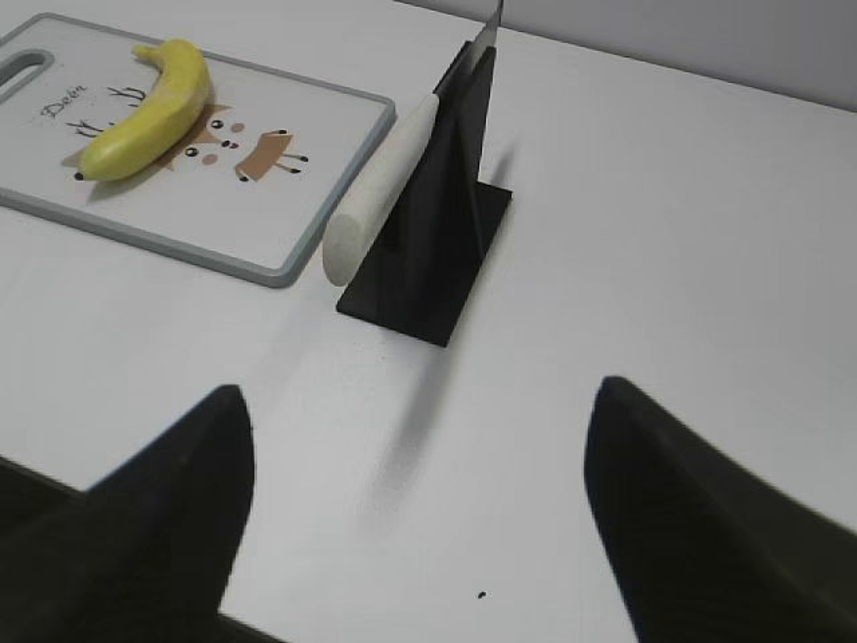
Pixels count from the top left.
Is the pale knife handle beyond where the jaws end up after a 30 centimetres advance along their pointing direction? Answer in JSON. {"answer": false}
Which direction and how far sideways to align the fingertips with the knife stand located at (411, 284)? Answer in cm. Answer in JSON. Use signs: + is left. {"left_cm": 0.3}
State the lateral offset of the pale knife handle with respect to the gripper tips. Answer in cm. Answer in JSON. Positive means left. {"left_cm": 2.6}
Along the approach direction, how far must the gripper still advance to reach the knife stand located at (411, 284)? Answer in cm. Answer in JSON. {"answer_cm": 27.5}
